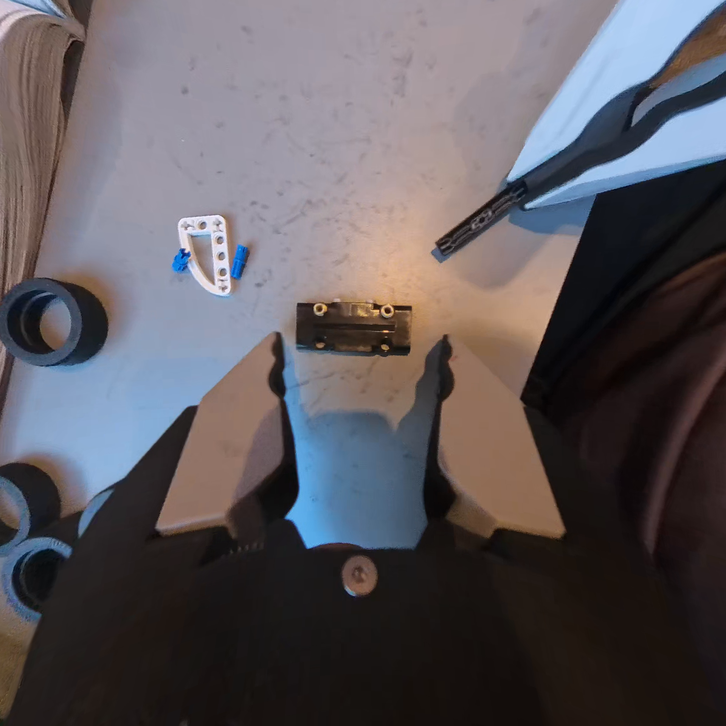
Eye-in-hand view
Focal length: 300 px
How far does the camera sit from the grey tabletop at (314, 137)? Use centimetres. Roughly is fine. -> 15 centimetres, roughly.
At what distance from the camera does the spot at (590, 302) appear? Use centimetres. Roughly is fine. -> 24 centimetres from the camera.
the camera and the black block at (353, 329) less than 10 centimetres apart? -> no
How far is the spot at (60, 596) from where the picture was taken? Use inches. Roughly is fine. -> About 2 inches.
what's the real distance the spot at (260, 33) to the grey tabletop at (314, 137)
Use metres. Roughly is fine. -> 0.06 metres
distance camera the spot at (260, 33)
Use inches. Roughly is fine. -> Its depth is about 6 inches.
